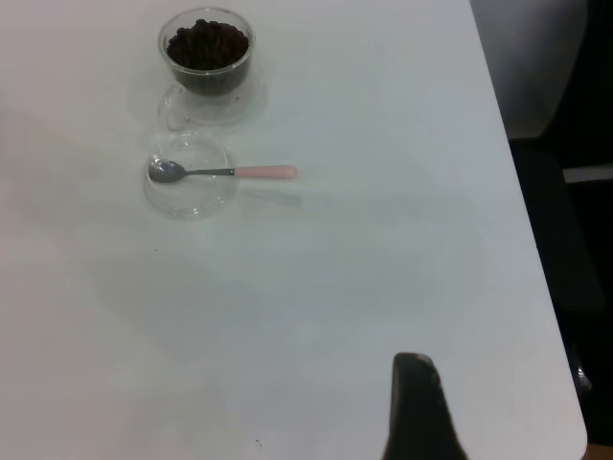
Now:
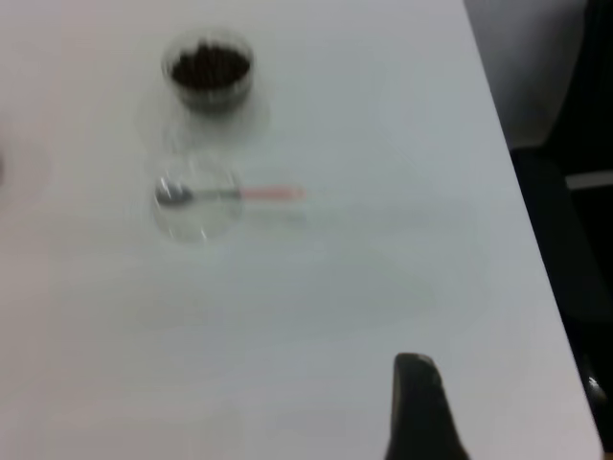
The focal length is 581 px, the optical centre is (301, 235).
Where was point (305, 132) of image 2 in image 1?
[302, 114]
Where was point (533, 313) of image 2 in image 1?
[527, 304]
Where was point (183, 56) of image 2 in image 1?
[180, 30]
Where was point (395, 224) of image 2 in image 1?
[391, 211]
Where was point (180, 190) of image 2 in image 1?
[173, 167]
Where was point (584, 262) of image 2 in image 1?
[579, 255]
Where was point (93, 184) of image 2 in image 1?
[84, 159]
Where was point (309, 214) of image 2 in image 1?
[305, 197]
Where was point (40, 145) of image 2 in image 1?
[31, 117]
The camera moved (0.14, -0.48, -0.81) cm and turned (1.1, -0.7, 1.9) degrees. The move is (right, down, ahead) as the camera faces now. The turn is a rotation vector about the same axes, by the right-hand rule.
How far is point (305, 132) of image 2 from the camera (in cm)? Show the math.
In image 1: (302, 114)
Lens distortion: small
Without the rotation = (302, 114) rotated by (-1.1, 0.7, -1.9) degrees = (305, 126)
Parallax in y = 126 - 132 = -6 px, too small to triangulate
Depth by eye: about 59.3 cm
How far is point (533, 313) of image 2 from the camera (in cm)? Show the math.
In image 1: (527, 304)
Lens distortion: small
Without the rotation = (527, 304) rotated by (-1.1, 0.7, -1.9) degrees = (538, 308)
Parallax in x = 538 - 533 = 5 px, too small to triangulate
Depth by eye: about 50.2 cm
